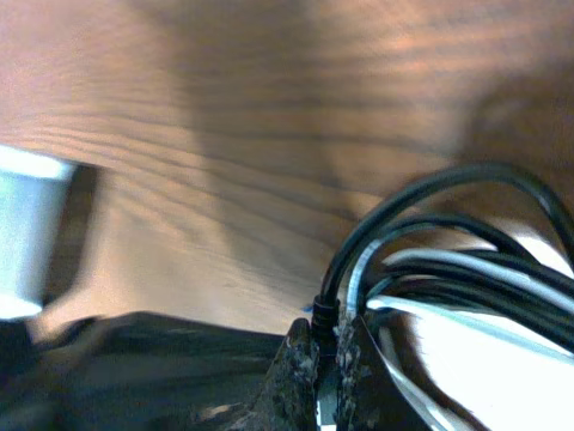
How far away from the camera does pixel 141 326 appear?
14.2 centimetres

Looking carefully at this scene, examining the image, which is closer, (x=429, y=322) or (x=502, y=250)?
(x=502, y=250)

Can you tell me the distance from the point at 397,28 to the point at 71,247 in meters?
0.118

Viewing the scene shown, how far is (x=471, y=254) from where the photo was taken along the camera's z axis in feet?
0.343

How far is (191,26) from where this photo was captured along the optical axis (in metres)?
0.178

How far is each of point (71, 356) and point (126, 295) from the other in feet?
0.875

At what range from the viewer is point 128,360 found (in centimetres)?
12.1

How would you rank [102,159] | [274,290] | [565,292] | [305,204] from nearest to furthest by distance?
[565,292] < [305,204] < [274,290] < [102,159]

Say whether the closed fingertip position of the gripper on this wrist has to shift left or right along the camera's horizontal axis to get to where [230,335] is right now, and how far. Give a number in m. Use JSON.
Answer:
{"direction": "left", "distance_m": 0.028}

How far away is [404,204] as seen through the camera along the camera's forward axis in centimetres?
11.6

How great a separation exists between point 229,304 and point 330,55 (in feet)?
0.512

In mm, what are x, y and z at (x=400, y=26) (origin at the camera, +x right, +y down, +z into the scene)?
(32, -54, 107)

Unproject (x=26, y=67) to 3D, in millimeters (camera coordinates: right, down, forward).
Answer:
(-246, -141, 385)

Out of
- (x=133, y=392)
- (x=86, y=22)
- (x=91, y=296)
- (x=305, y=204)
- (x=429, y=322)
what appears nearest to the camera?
(x=133, y=392)

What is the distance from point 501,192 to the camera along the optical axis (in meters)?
0.100

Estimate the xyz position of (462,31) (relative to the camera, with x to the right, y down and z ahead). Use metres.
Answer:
(0.045, -0.047, 0.096)

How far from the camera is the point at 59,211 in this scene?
111mm

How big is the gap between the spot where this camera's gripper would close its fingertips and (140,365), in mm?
55

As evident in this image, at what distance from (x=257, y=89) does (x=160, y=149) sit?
10.0 centimetres

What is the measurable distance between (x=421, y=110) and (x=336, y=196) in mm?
46

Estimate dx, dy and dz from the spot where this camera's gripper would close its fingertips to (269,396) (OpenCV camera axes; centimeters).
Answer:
(-1.0, -0.6, -3.4)

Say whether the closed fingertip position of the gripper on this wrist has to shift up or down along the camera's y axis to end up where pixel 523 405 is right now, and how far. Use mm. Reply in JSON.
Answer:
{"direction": "down", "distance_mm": 24}

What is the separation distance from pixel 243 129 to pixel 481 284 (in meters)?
0.116

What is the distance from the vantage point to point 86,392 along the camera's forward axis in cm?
10.3

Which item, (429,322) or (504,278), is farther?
(429,322)

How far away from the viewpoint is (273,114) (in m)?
0.156

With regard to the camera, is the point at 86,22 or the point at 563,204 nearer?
the point at 563,204
